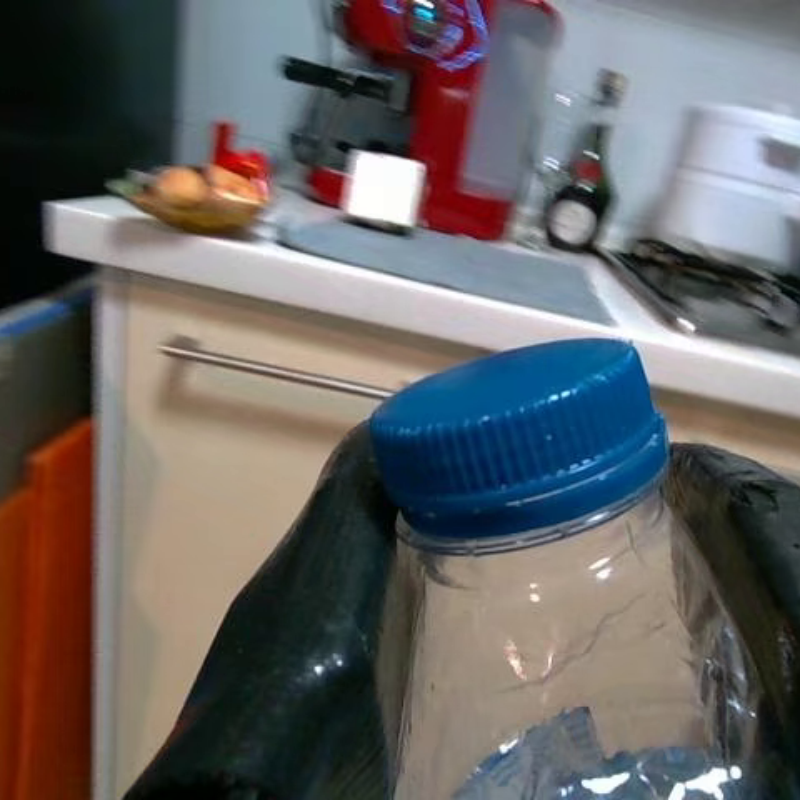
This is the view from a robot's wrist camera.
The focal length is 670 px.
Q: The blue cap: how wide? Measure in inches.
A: approx. 1.2in
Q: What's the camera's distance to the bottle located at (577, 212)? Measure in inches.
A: approx. 35.3in
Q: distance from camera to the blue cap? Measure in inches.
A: approx. 2.5in
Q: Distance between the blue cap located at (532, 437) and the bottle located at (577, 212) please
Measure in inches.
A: approx. 34.4in
